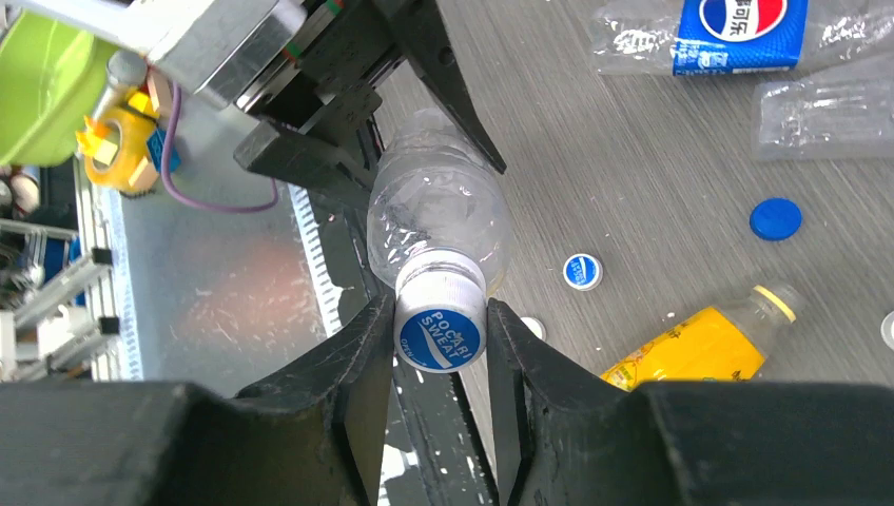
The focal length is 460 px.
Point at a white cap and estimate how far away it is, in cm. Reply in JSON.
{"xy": [442, 305], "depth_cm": 13.3}
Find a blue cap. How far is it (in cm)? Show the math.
Position in the image: (777, 218)
Endpoints: (775, 198), (775, 240)
Size in pixels = 240 - 198 = 42 px
Physical size ≈ 3.0 cm
Depth = focal length * physical size / size in pixels = 460 * 3.0 / 42 = 32.9 cm
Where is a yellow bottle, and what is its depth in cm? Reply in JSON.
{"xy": [715, 348], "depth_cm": 29.5}
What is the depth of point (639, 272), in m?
0.369
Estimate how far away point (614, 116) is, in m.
0.394
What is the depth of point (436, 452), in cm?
42.7
